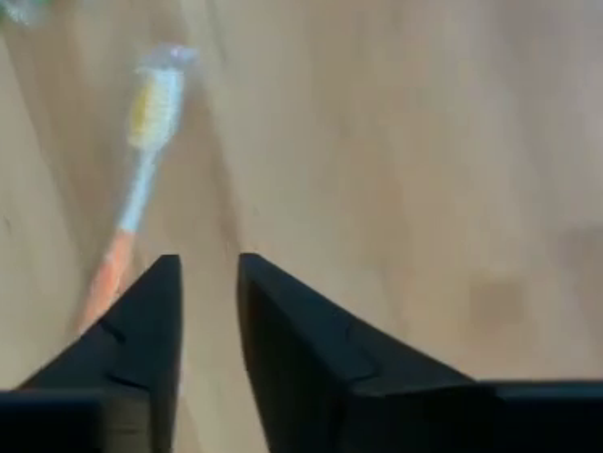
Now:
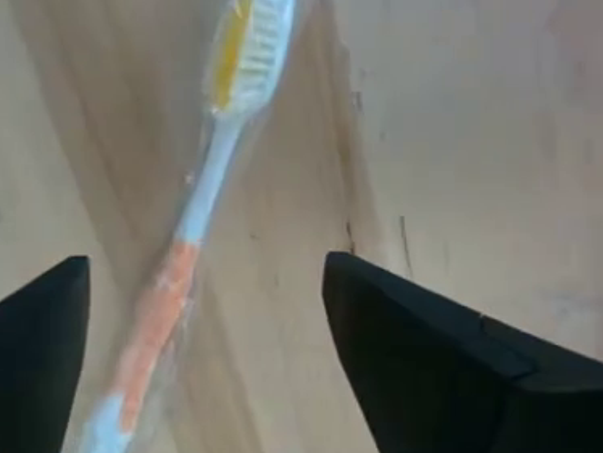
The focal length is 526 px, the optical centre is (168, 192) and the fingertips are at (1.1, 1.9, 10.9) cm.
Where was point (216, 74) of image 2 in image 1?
[134, 119]
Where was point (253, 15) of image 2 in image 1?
[156, 88]
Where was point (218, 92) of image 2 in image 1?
[136, 129]
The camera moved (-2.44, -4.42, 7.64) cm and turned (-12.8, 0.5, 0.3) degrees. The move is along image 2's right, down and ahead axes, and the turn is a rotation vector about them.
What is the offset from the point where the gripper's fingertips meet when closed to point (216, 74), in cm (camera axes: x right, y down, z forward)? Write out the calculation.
Match in image 1: (134, 119)
Lens distortion: small
Without the rotation = (134, 119) rotated by (12.8, -0.5, -0.3) degrees = (127, -7)
Shift in x = 127 − 216 = -89 px
Pixels from centre = 127 − 168 = -41 px
Depth = (focal length × move right − pixels from centre × move ahead) ÷ shift = (526 × (-2.44) − (-41) × 7.64) ÷ (-89) = (-1283.44 − (-313.24)) ÷ (-89) = -970.2 ÷ (-89) = 10.9 cm
Right of the camera = (x − centre x) × depth ÷ focal length = (216 − 168) × 10.9 ÷ 526 = 1.0 cm
Down from the camera = (y − centre y) × depth ÷ focal length = (74 − 192) × 10.9 ÷ 526 = -2.4 cm
From the fingertips = (right, down, depth) − fingertips = (1.0, -2.4, 10.9) − (1.1, 1.9, 10.9) = (-0.1, -4.3, 0.0) cm
Would closing now pinch that exact spot? no
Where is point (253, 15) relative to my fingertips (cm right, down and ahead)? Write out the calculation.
Match in image 1: (156, 88)
Lens distortion: small
Without the rotation = (156, 88) rotated by (12.8, -0.5, -0.3) degrees = (149, -42)
Shift in x = 149 − 253 = -104 px
Pixels from centre = 149 − 168 = -19 px
Depth = (focal length × move right − pixels from centre × move ahead) ÷ shift = (526 × (-2.44) − (-19) × 7.64) ÷ (-104) = (-1283.44 − (-145.16)) ÷ (-104) = -1138.28 ÷ (-104) = 10.9 cm
Right of the camera = (x − centre x) × depth ÷ focal length = (253 − 168) × 10.9 ÷ 526 = 1.8 cm
Down from the camera = (y − centre y) × depth ÷ focal length = (15 − 192) × 10.9 ÷ 526 = -3.7 cm
From the fingertips = (right, down, depth) − fingertips = (1.8, -3.7, 10.9) − (1.1, 1.9, 10.9) = (0.7, -5.6, 0.0) cm
Would closing now pinch that exact spot? no
